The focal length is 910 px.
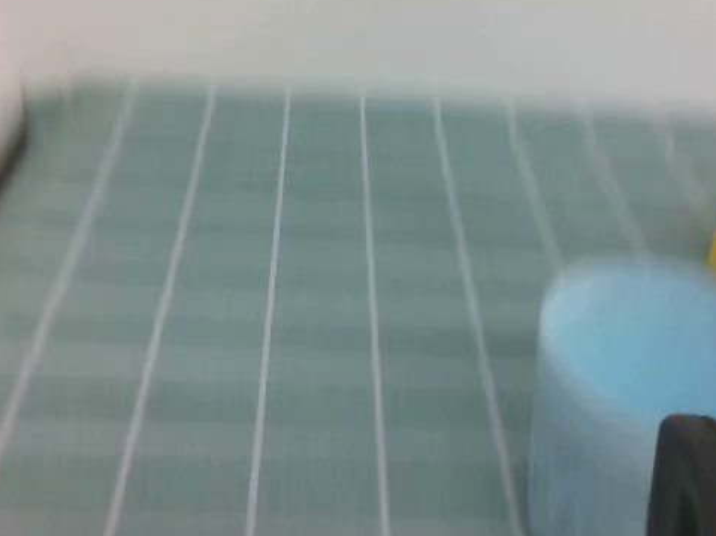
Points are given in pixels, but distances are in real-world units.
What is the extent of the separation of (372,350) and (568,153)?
0.23 m

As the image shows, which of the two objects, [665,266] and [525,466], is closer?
[525,466]

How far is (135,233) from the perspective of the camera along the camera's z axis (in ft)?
1.51

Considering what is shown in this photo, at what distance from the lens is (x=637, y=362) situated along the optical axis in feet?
1.08

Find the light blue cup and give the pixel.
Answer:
[633, 405]

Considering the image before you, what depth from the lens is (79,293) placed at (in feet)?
1.38

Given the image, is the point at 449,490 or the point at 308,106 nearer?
the point at 449,490

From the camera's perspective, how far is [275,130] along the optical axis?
558 mm

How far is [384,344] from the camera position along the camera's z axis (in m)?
0.41

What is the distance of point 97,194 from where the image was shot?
19.17 inches

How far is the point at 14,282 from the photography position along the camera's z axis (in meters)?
0.42

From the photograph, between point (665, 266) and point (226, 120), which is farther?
point (226, 120)

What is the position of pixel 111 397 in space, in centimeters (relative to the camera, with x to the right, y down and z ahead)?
(-9.9, 5.2, 36.9)

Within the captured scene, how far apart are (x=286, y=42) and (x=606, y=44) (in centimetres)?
20.7

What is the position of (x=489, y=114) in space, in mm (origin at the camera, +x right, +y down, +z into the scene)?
(87, -102, 595)

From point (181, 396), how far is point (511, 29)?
33.8cm

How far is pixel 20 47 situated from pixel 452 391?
1.224 ft

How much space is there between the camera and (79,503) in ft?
1.07
